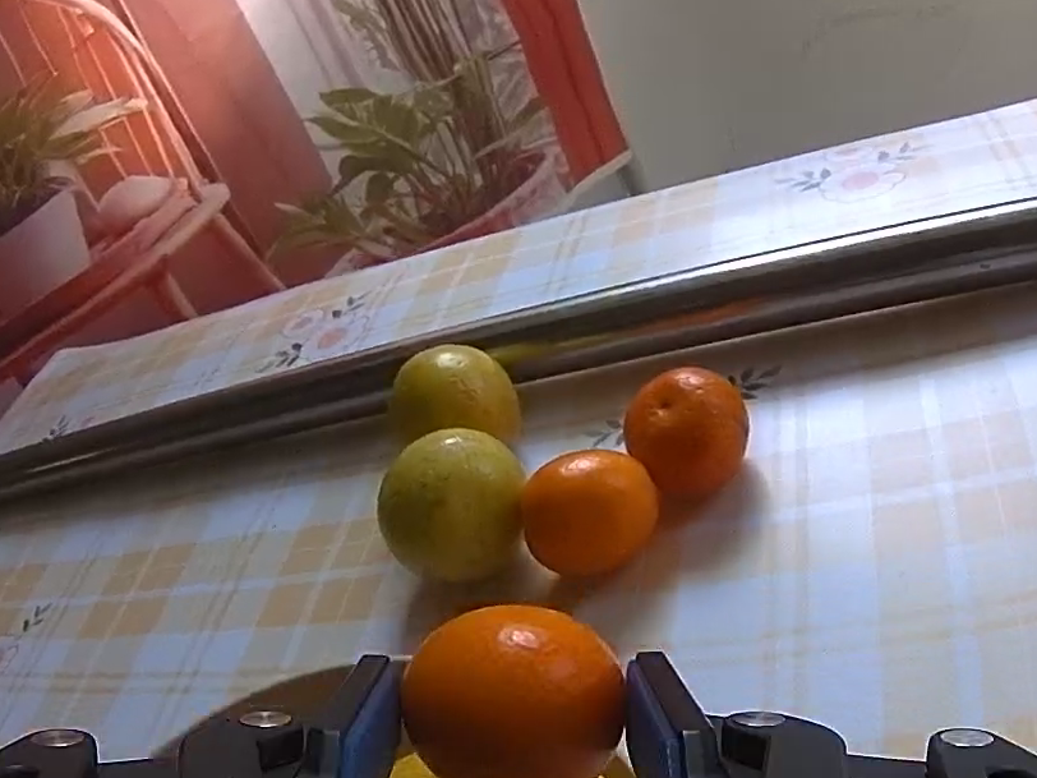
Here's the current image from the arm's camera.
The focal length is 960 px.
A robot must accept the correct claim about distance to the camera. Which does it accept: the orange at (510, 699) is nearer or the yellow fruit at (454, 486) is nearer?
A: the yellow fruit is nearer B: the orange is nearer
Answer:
B
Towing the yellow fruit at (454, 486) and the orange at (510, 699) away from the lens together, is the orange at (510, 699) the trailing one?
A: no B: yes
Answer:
B
